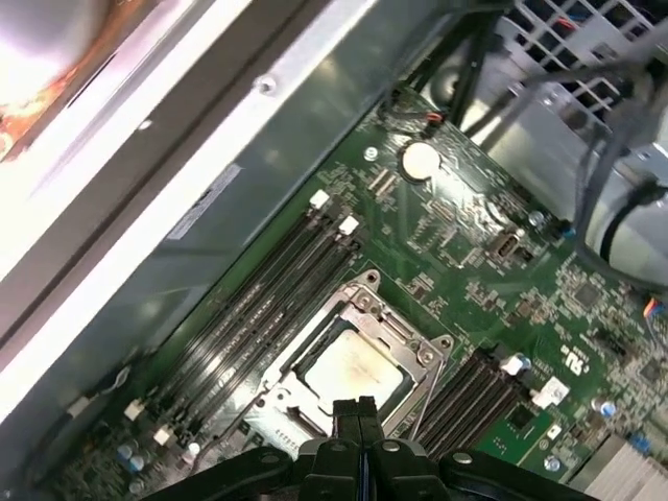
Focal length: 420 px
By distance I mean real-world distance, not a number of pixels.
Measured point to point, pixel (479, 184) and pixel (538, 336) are 0.09 m apart.
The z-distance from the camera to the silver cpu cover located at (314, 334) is 0.23 m.
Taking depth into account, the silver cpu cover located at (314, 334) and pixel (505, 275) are 0.11 m apart.
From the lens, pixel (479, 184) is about 0.23 m away.
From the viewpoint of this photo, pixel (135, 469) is 0.22 m away.
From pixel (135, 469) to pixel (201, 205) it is 0.18 m.
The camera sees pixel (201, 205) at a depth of 0.12 m.
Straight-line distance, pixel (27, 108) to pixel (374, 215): 0.21 m.
